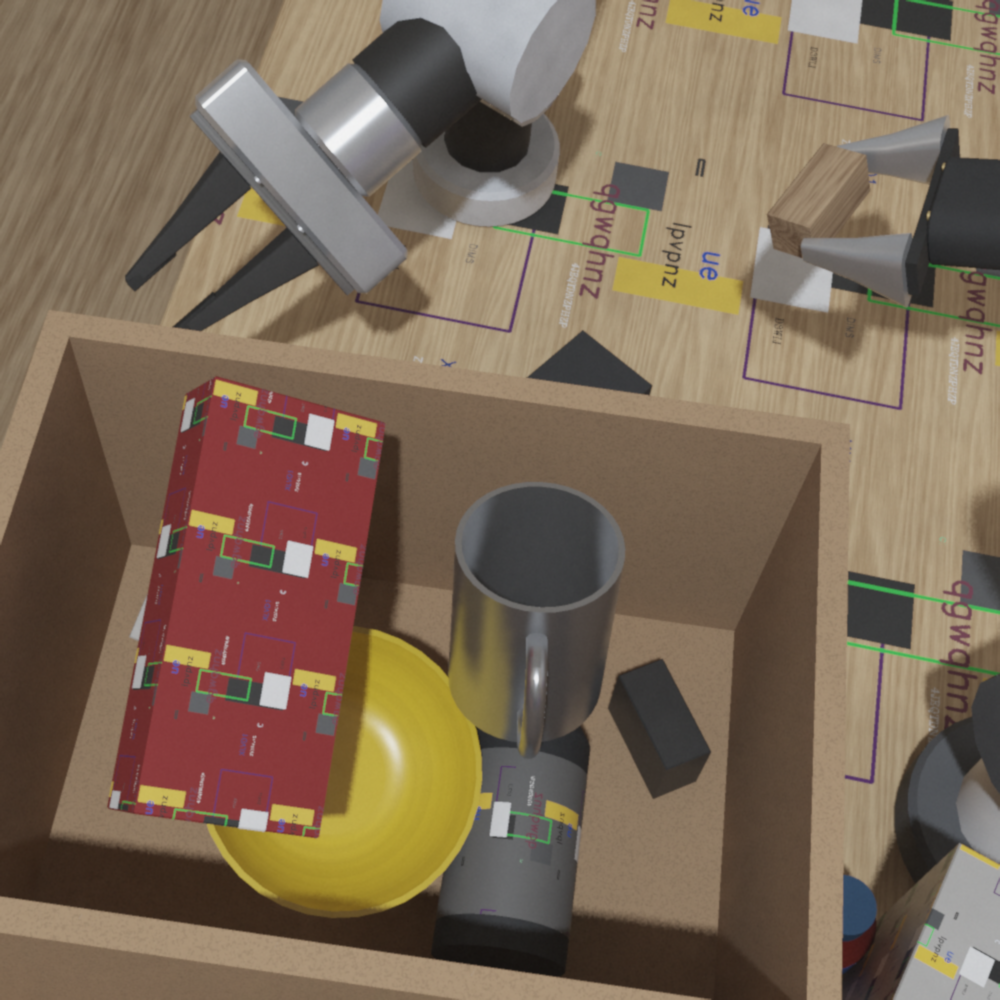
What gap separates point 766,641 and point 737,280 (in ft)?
1.125

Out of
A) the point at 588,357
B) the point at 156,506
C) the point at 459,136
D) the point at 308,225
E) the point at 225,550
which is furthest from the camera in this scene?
the point at 459,136

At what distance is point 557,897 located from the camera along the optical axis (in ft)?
2.509

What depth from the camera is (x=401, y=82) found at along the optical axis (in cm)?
79.6

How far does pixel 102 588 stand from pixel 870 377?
0.523 m

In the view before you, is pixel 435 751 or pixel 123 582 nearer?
pixel 435 751

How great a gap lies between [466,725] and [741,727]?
17.2 centimetres

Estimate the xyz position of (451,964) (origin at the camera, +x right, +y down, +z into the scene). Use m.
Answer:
(-0.019, 0.186, 0.620)

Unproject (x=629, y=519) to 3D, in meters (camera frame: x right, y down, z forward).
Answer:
(0.071, 0.011, 0.843)

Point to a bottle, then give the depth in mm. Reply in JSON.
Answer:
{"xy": [517, 860], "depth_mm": 762}

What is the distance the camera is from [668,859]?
870mm

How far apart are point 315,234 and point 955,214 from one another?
1.080 ft

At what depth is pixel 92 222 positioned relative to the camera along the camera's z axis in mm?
1912

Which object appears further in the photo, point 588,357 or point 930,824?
point 588,357

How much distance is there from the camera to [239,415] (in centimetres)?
68.0

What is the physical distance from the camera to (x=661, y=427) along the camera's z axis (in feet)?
2.496

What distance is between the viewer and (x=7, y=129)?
1977 mm

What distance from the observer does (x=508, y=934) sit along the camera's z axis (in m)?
0.745
